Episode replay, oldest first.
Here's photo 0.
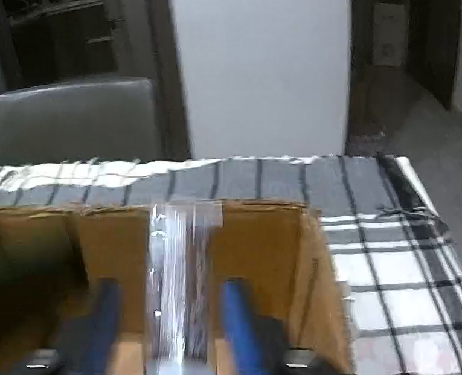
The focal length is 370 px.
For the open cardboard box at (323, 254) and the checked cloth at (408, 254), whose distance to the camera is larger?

The checked cloth.

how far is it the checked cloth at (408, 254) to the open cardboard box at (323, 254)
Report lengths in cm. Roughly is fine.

25 centimetres.

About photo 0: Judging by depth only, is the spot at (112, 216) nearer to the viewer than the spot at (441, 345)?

Yes.

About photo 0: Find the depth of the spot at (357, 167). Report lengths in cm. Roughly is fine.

52 centimetres.

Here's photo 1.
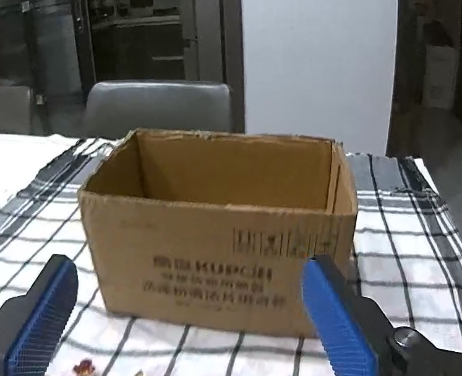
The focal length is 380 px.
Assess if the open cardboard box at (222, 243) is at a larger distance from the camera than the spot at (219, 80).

No.

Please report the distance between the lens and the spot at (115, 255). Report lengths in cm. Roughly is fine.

33 centimetres.

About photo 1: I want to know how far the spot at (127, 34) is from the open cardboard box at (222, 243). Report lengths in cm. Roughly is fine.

355 centimetres.

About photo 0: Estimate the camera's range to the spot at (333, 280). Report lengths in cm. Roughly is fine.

17 centimetres.

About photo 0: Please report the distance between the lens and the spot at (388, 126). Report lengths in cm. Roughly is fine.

217 centimetres.

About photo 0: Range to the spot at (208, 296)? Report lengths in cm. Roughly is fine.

13 centimetres.

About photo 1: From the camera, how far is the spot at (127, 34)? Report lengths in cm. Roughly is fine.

336 centimetres.

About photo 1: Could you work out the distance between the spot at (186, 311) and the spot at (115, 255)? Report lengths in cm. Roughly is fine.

9 centimetres.

